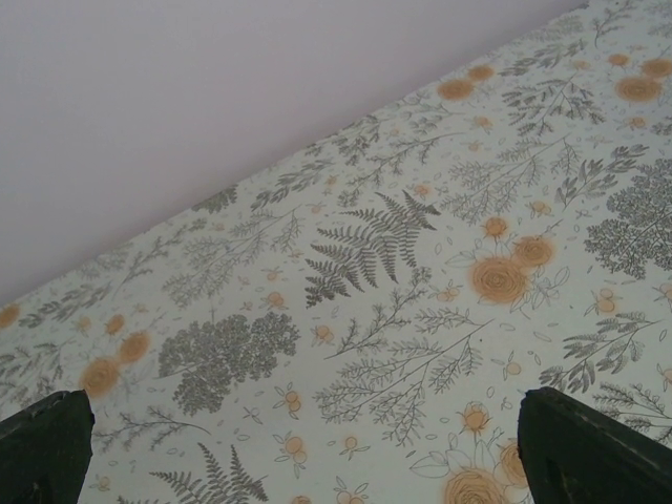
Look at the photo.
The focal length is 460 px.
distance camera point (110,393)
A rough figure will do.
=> About 0.39 meters
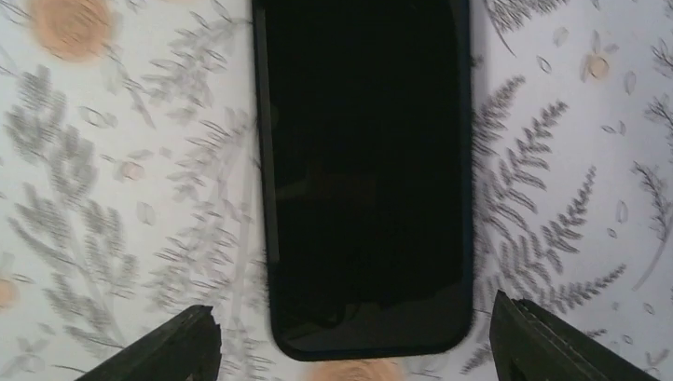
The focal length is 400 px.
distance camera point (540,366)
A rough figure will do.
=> About 0.08 meters
